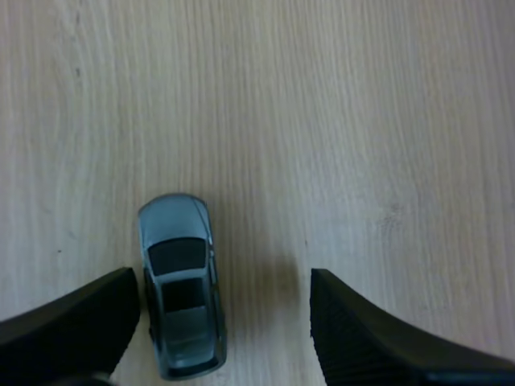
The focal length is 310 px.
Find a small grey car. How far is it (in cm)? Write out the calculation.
Pixel: (181, 297)
Edges: (146, 290), (217, 282)
Size in pixels = √((217 − 146)² + (290 − 282)²) = 71 px
Physical size ≈ 2.5 cm
Distance from the camera = focal length × physical size / size in pixels = 310 × 2.5 / 71 = 10.9 cm
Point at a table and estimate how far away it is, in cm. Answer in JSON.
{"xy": [337, 121], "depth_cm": 14.4}
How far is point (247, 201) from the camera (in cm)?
13.4
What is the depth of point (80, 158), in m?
0.125
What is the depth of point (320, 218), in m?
0.138
